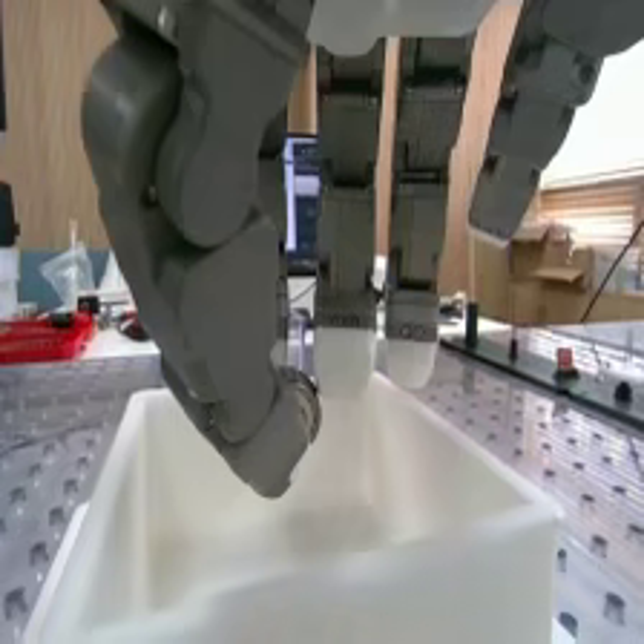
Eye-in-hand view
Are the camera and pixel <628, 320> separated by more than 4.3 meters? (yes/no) no
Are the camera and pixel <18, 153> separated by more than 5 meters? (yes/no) no
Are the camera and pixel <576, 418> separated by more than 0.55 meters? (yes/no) no
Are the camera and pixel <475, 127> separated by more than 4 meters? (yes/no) no
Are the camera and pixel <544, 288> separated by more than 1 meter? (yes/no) yes
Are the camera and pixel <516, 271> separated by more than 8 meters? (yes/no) no
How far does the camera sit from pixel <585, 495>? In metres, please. The camera is 0.22 meters from pixel <585, 495>.
